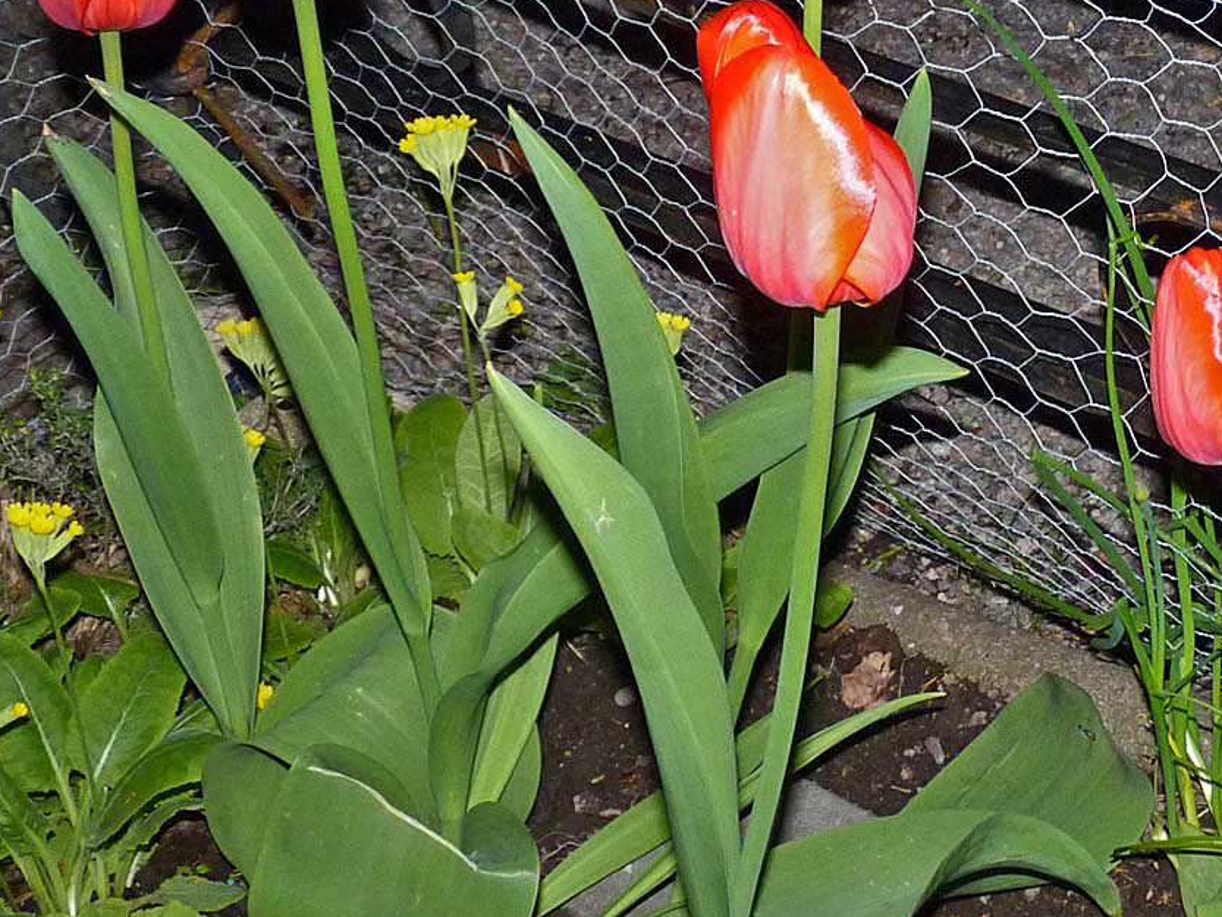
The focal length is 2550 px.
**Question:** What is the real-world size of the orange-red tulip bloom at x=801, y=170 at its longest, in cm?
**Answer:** Approximately 8.6 cm

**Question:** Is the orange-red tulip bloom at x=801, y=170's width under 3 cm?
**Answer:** No

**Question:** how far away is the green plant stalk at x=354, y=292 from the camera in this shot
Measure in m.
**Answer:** Approximately 0.886 m

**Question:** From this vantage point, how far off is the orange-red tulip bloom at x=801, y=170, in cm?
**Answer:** Approximately 67.6 cm

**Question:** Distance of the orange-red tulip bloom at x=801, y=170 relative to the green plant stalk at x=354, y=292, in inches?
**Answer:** Approximately 10.0 in

